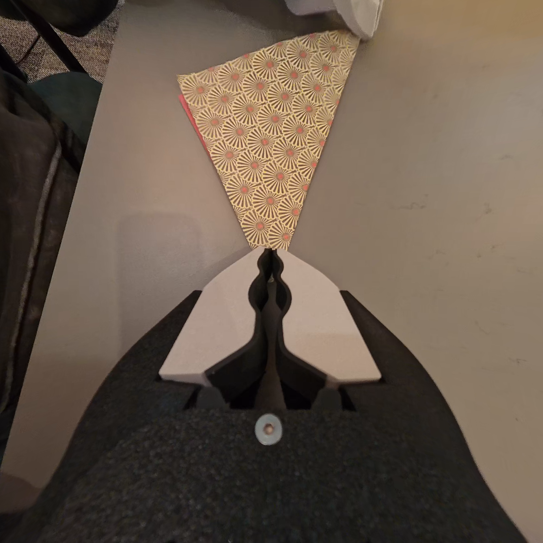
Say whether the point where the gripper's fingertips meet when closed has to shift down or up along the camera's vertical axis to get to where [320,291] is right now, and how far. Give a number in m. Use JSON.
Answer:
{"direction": "down", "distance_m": 0.019}

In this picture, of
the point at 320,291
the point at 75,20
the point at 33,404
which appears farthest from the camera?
the point at 75,20

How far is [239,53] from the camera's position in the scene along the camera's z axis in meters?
0.17

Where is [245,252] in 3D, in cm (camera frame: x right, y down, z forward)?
(-1.6, -1.2, 14.5)

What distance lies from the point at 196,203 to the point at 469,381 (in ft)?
0.67

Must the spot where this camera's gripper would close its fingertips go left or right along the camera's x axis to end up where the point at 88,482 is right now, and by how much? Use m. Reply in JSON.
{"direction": "left", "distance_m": 0.033}

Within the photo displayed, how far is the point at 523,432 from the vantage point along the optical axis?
0.442 feet

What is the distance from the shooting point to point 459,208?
0.16 m

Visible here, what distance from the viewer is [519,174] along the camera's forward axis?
16.6 centimetres

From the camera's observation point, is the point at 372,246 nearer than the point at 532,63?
Yes

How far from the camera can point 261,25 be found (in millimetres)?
175

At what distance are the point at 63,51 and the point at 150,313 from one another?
696 millimetres

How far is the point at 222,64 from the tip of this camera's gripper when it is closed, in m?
0.15

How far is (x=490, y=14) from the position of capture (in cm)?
19.0

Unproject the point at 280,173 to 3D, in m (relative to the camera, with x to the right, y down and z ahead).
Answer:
(0.006, -0.067, 0.155)

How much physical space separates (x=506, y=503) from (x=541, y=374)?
0.08m

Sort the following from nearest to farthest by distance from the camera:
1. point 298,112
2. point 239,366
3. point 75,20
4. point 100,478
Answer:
point 100,478
point 239,366
point 298,112
point 75,20

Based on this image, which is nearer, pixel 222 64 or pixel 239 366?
pixel 239 366

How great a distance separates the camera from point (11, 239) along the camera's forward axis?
15.5 centimetres

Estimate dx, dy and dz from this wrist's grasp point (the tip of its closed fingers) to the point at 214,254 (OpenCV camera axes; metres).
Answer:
(-0.035, 0.000, 0.001)

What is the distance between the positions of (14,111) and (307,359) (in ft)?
0.89

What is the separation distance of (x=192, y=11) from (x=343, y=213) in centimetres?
19.3

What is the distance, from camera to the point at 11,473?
0.12m

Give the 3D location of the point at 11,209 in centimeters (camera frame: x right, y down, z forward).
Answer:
(-17.8, -4.3, 15.6)

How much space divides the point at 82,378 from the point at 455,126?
0.976ft

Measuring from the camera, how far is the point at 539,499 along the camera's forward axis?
12.9 centimetres

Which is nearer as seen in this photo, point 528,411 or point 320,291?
point 320,291
